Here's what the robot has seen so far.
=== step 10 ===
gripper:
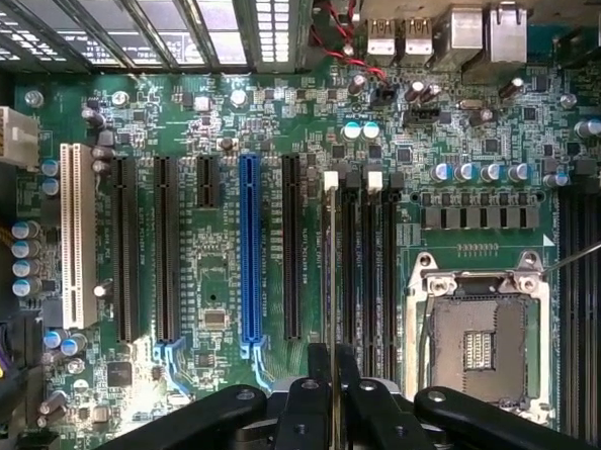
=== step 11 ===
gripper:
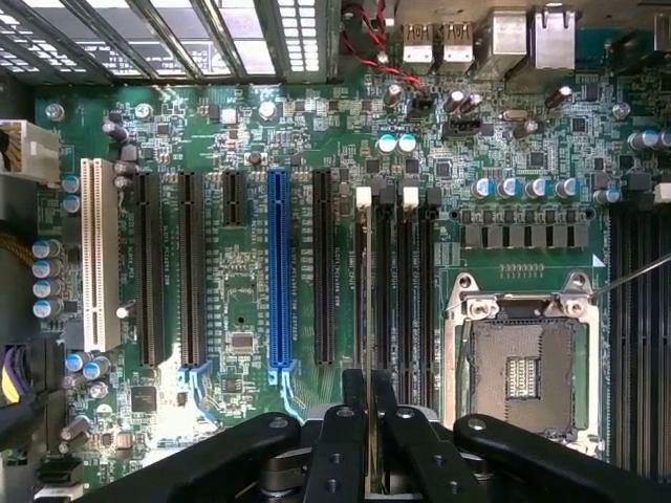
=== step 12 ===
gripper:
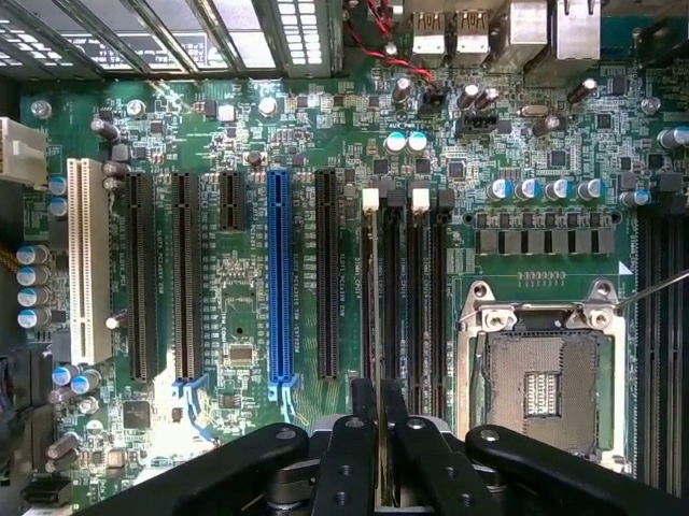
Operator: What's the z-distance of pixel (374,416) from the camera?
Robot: Measured from the camera, pixel (374,416) is 120 millimeters away.
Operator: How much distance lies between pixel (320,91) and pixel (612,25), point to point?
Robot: The segment joining pixel (320,91) and pixel (612,25) has a length of 125 millimeters.
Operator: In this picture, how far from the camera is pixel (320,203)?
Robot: Pixel (320,203) lies at roughly 180 millimeters from the camera.
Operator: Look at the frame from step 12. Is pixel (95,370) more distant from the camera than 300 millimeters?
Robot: no
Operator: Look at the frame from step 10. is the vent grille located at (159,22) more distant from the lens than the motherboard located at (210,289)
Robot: no
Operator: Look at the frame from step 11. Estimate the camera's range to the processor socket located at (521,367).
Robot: The photo places the processor socket located at (521,367) at a depth of 198 millimeters.
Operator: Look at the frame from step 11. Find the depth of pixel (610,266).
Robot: Measured from the camera, pixel (610,266) is 199 millimeters away.
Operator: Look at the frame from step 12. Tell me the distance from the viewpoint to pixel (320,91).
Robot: The camera sees pixel (320,91) at a depth of 187 millimeters.
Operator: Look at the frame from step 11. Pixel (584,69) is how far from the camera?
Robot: As far as I can tell, pixel (584,69) is 197 millimeters from the camera.
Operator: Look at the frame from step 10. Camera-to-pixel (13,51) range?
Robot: The distance from the camera to pixel (13,51) is 173 millimeters.
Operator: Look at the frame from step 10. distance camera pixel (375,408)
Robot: Along the camera's viewing axis, pixel (375,408) is 95 millimeters out.
